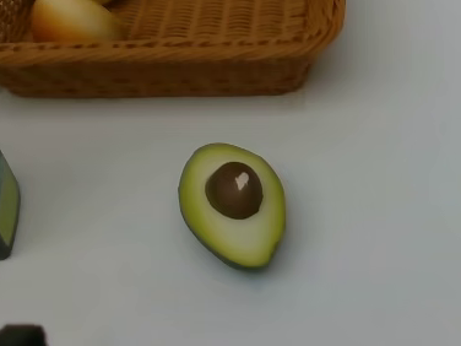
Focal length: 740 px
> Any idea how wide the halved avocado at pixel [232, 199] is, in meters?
Somewhere near 0.072 m.
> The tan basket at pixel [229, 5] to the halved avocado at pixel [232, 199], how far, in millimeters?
Just about 267 mm.
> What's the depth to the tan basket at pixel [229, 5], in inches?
The camera is 25.7 in from the tan basket at pixel [229, 5].
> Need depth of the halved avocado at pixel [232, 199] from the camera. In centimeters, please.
About 44.1 cm.
